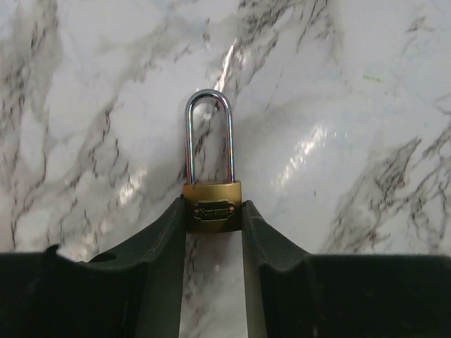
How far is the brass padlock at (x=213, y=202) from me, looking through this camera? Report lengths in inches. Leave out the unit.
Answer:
5
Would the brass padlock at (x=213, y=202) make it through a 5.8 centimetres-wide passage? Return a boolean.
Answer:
True
